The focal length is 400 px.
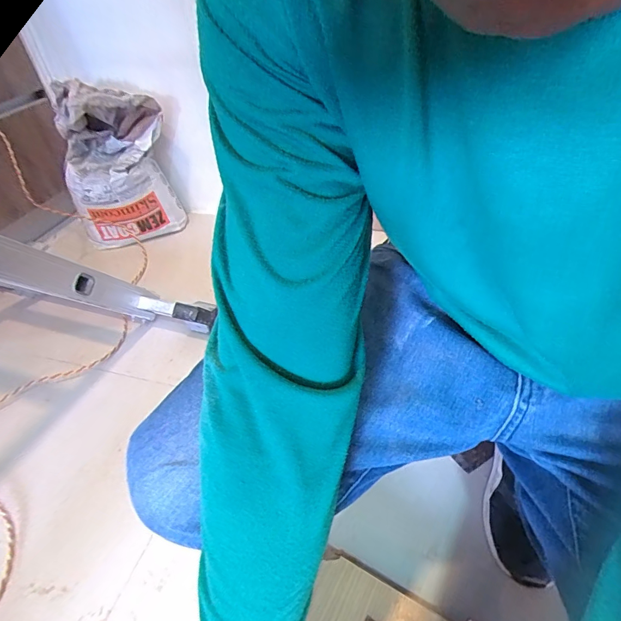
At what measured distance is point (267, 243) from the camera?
22.6cm

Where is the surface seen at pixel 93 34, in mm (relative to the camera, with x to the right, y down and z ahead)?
(-516, -658, 976)

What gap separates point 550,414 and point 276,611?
0.231m

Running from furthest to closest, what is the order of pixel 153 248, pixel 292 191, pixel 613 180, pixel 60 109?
1. pixel 153 248
2. pixel 60 109
3. pixel 292 191
4. pixel 613 180

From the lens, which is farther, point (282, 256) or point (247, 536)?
point (247, 536)

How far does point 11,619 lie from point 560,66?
0.732 metres

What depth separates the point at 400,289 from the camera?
1.209 ft

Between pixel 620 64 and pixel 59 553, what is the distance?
0.728 m

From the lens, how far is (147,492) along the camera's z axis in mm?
304

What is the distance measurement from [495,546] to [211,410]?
1.424 ft

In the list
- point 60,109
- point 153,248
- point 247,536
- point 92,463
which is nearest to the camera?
point 247,536

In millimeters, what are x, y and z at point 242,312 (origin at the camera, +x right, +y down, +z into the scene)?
(-41, 1, 243)

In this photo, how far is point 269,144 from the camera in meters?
0.216

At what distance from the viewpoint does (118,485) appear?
24.27 inches

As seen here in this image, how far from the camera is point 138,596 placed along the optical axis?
49.1 centimetres

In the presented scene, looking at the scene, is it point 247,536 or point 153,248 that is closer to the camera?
point 247,536

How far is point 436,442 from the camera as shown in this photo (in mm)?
320

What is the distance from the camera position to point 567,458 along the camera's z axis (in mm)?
284

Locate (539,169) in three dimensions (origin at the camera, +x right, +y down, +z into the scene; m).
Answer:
(0.108, -0.067, 0.189)

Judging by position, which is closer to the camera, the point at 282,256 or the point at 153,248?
the point at 282,256

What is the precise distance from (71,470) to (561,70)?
29.66 inches

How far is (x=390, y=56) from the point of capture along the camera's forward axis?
186mm

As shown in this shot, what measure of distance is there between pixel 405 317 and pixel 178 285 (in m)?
0.847
